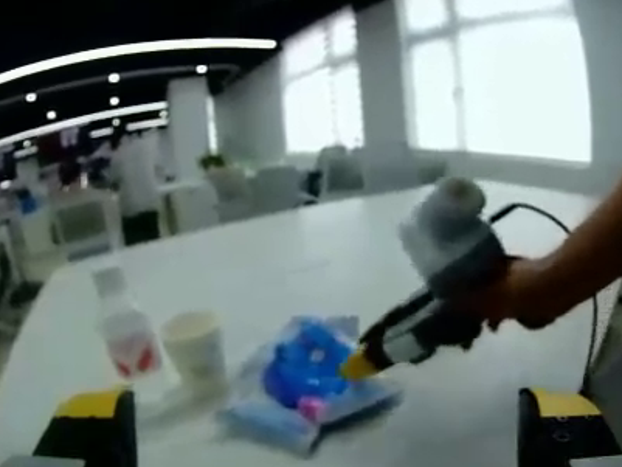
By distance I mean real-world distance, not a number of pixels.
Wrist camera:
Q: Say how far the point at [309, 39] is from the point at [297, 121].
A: About 4.1 ft
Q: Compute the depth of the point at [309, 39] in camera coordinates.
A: About 13.1 ft
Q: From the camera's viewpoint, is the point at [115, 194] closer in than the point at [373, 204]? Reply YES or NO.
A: NO
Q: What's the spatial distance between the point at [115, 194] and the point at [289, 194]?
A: About 5.7 ft
